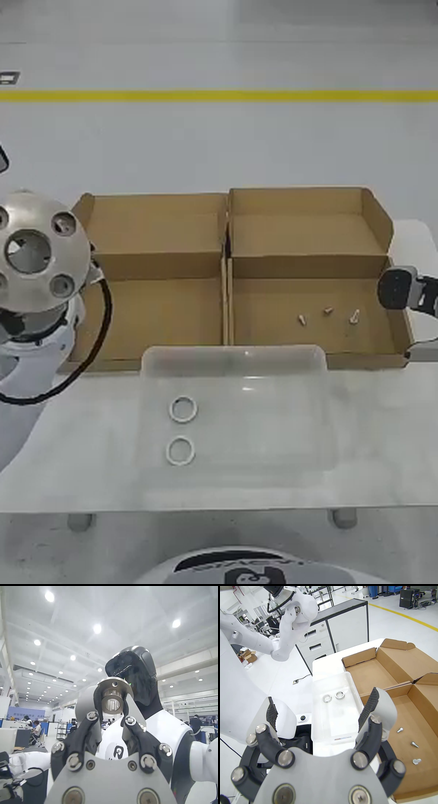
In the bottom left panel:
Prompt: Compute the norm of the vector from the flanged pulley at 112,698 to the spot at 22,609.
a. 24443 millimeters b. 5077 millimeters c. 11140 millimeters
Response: b

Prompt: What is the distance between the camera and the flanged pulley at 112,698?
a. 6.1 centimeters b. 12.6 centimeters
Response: b

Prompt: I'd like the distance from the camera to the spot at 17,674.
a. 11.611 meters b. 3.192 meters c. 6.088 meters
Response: c

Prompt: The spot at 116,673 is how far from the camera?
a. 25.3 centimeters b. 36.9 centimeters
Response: b

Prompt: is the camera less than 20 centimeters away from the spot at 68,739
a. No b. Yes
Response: b

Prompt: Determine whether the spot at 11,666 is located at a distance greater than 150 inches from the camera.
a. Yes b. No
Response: a

